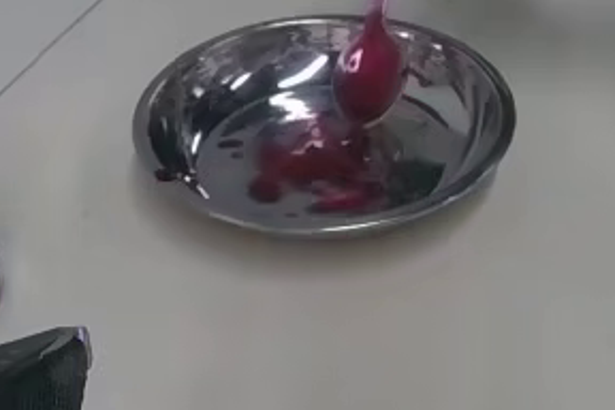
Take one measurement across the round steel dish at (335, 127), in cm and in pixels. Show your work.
Real size ≈ 13.5 cm
Edge pixels: (133, 127), (513, 127)
Size in the image = 513 - 133 = 380 px
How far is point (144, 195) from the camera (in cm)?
31.5
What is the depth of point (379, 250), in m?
0.286
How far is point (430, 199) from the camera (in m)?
0.274
